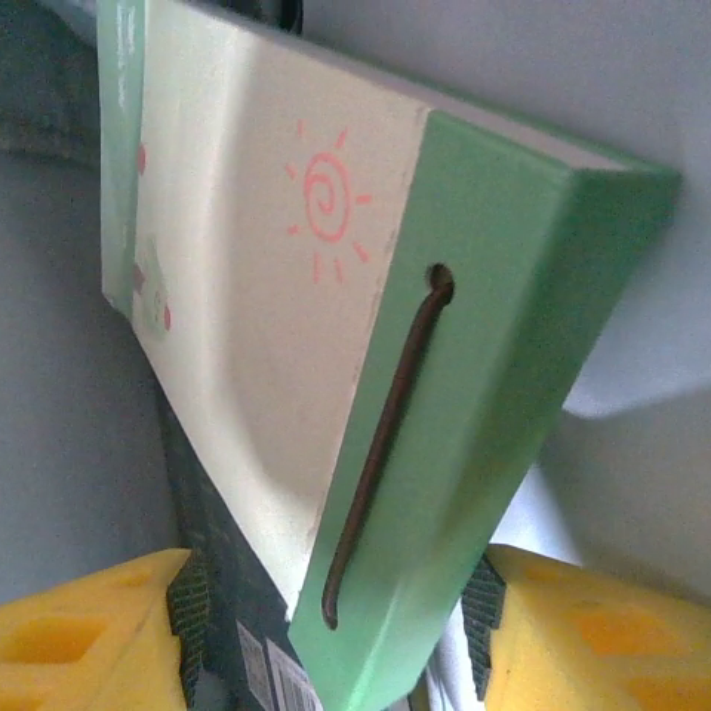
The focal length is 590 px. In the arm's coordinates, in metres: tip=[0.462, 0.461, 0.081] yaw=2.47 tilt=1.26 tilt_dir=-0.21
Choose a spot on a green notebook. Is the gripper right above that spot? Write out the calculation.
Green notebook: at (313, 184)
Spot straight below the gripper: (333, 577)
Offset right in the image: about -0.035 m
Offset up in the image: about 0.047 m
Image right, in the arm's axes = (cos(yaw), sin(yaw)) = (cos(2.47), sin(2.47)) = (-0.783, 0.622)
Image up, in the arm's axes = (-sin(yaw), cos(yaw)) = (-0.622, -0.783)
Move = offset right * image right + offset up * image up = -0.035 * (-0.783, 0.622) + 0.047 * (-0.622, -0.783) = (-0.002, -0.059) m
New position = tip + move = (0.462, 0.461) + (-0.002, -0.059) = (0.460, 0.402) m
Length of the move = sqrt((-0.002)^2 + (-0.059)^2) = 0.059 m
Lined up (within 0.02 m)? 0.059 >= 0.02, so no
